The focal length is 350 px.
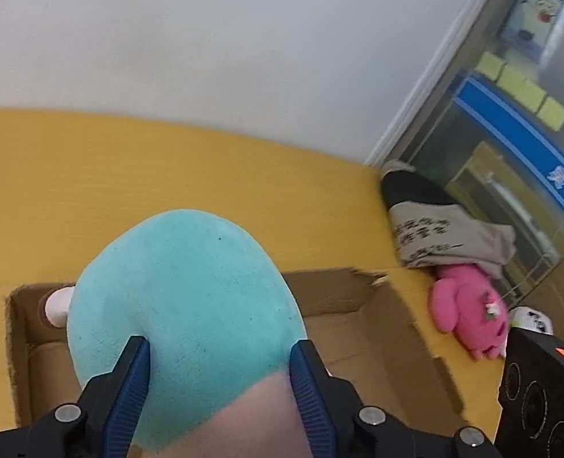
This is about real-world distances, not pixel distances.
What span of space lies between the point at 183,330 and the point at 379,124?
3.213 feet

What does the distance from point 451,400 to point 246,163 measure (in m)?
0.53

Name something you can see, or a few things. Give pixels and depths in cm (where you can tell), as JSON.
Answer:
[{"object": "folded grey-black cloth", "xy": [438, 225], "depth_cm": 72.0}, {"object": "big plush toy", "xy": [186, 293], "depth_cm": 11.1}, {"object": "pink plush", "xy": [469, 316], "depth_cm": 58.6}, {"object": "panda plush", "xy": [532, 319]}, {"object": "open cardboard box", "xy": [386, 333], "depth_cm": 45.1}]

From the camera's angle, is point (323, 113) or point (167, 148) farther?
point (323, 113)

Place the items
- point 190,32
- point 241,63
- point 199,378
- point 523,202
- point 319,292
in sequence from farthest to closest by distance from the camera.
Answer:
point 523,202, point 241,63, point 190,32, point 319,292, point 199,378

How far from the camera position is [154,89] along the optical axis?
58.3 cm

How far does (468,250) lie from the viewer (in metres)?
0.66

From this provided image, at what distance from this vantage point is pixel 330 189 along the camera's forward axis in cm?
77.8

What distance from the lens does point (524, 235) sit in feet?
2.67

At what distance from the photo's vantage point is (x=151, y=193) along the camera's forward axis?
45.9 cm

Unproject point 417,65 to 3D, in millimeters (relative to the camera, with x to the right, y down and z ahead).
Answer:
(392, -453, 855)

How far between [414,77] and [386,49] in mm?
164

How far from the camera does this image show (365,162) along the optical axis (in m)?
1.07

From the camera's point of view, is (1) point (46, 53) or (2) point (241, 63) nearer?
(1) point (46, 53)

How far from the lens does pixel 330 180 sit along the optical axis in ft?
2.67

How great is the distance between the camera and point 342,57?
73.1 cm

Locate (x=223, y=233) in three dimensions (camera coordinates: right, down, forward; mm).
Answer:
(-22, 2, 128)

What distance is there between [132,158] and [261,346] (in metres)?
0.47
